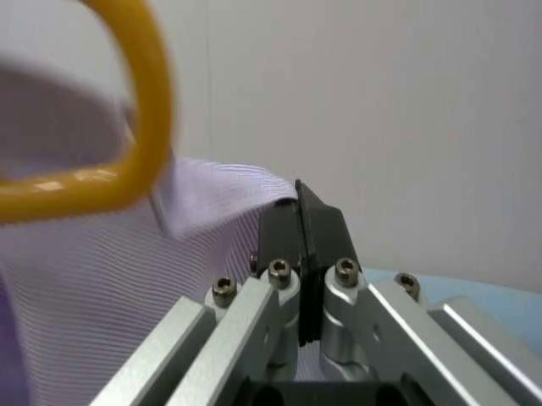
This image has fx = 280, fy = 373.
Query: Hey, which is nearer the camera, the surface at (306,116) or the surface at (189,78)?
Result: the surface at (306,116)
Query: What distance is the surface at (477,278) from the camera at?
Result: 16.2 inches
Query: What's the distance from my viewpoint to the surface at (498,310)?
Result: 15.2 inches
Query: Check which of the surface at (437,133) and the surface at (280,123) is farther from the camera.
Result: the surface at (280,123)
Query: Please tell me the depth of the surface at (494,178) as seen from the camera.
Result: 15.4 inches
